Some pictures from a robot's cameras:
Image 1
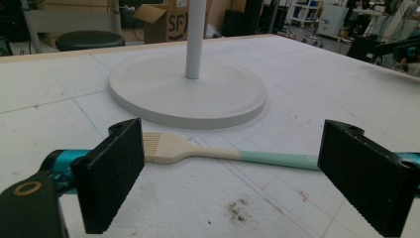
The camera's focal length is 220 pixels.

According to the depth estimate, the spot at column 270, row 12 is 357.7 centimeters from the camera.
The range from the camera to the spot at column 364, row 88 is 39.5 centimeters.
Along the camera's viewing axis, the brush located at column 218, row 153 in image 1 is 18.5 centimeters out.
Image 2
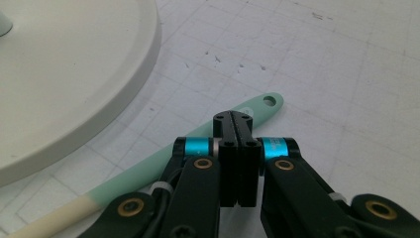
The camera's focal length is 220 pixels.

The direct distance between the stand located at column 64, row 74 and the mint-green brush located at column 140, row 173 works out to 8.2 centimeters.
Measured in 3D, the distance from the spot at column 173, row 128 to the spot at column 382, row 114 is 12.1 centimeters.
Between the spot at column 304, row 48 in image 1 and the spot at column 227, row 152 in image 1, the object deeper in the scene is the spot at column 304, row 48 in image 1.
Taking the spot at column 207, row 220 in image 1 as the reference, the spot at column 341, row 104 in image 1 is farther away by 18.4 centimeters.
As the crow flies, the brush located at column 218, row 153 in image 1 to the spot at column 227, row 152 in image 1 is 0.8 centimeters.
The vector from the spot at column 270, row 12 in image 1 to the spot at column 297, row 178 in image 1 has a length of 397.0 centimeters.
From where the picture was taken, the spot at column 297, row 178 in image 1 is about 17.9 centimeters away.
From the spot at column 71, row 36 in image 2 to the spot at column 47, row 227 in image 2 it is 11.3 centimeters.
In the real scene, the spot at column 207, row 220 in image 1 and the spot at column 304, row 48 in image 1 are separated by 62.5 centimeters, point to point.
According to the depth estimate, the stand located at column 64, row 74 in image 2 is 12.3 centimeters from the camera.
